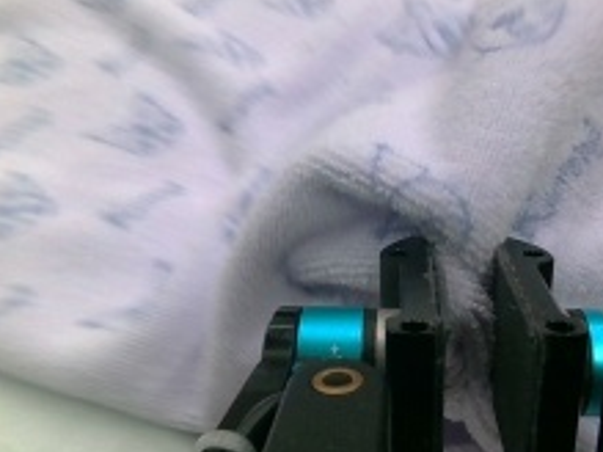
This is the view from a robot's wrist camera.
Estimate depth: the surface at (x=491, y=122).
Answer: Approx. 11.3 centimeters
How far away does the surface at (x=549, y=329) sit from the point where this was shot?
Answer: Approx. 7.4 centimeters
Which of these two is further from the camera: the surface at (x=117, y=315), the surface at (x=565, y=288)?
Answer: The surface at (x=117, y=315)
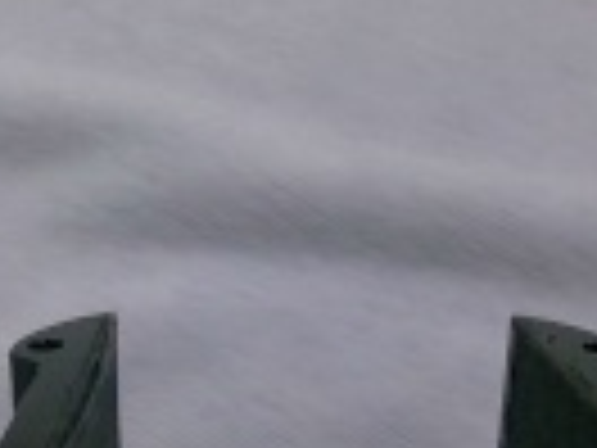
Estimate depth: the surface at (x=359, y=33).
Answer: Approx. 21.7 centimeters
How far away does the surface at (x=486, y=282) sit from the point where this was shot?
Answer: Approx. 17.4 centimeters
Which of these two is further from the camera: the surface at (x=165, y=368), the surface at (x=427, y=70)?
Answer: The surface at (x=427, y=70)
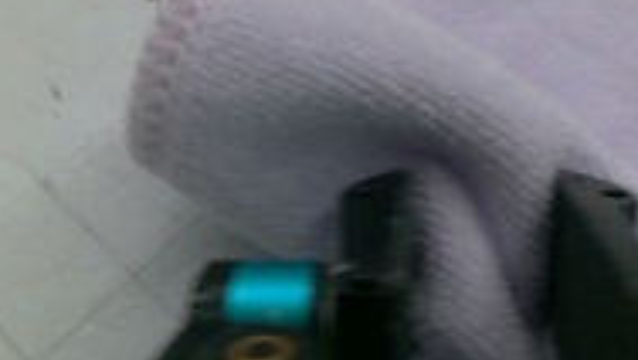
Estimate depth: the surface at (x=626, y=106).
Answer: Approx. 12.4 centimeters
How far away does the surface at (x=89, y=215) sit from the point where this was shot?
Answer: Approx. 12.6 centimeters
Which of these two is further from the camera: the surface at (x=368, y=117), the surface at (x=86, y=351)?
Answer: The surface at (x=86, y=351)
